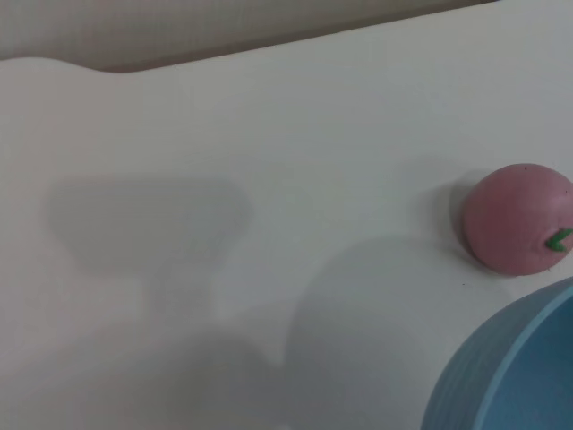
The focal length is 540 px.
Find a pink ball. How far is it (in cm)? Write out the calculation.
Location: (517, 210)
Edge pixels: (517, 165), (517, 274)
Span in pixels = 274 − 165 = 109 px
Actual span ≈ 6.2 cm
Depth = focal length × actual span / span in pixels = 540 × 6.2 / 109 = 30.7 cm
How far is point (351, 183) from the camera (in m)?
0.33
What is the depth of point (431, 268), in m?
0.32
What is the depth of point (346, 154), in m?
0.34
